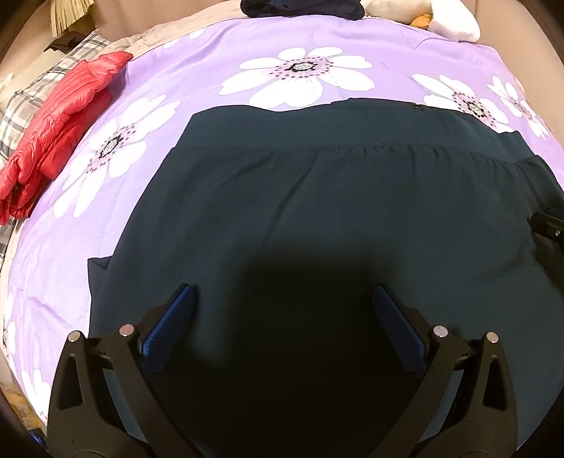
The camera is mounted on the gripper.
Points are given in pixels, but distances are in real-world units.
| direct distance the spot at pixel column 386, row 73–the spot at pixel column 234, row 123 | 27.4 cm. |
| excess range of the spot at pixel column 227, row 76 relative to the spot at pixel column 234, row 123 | 12.7 cm. |
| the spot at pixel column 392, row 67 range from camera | 26.5 cm. |
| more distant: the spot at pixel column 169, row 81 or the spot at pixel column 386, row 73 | The spot at pixel column 169, row 81. |
